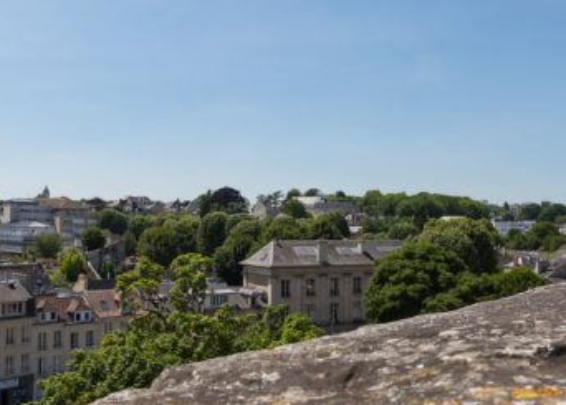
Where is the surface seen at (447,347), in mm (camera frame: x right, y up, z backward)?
(690, -616, -2784)

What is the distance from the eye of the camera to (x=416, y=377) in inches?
94.0

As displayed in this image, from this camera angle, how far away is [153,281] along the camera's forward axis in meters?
25.1

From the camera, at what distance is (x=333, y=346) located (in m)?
3.35

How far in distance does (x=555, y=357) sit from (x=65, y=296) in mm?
43799

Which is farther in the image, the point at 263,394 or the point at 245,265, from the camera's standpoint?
the point at 245,265

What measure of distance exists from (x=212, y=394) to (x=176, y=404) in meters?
0.16

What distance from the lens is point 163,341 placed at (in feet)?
69.4

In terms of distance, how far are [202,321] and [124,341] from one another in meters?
2.67

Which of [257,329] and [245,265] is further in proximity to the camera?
[245,265]

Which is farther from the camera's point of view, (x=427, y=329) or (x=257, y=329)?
(x=257, y=329)

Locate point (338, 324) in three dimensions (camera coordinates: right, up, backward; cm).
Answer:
(439, -980, -5273)

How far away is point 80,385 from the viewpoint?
19.8 metres

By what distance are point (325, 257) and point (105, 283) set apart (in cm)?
1745

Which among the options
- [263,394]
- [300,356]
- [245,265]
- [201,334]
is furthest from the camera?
[245,265]

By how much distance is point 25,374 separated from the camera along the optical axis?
3863 cm

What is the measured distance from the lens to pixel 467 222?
61.8 metres

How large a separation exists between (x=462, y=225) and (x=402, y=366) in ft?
197

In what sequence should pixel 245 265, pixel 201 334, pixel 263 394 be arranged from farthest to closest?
pixel 245 265, pixel 201 334, pixel 263 394

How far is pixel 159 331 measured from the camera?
2399cm

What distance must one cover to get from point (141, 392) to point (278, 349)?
90 cm

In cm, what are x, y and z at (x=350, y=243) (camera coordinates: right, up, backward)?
(559, -355, -5568)

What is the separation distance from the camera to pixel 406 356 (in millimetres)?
2751
